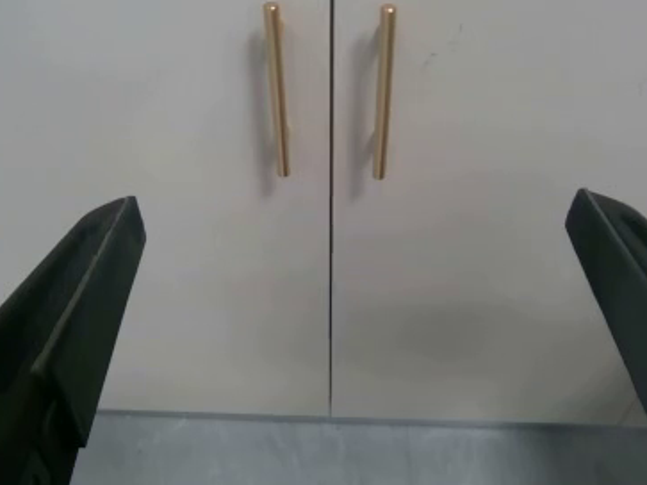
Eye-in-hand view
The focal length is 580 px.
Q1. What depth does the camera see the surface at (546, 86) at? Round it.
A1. The camera is 40 cm from the surface at (546, 86).

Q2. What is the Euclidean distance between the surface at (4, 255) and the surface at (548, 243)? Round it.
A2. Roughly 51 cm in a straight line.

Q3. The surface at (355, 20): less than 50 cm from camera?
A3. yep

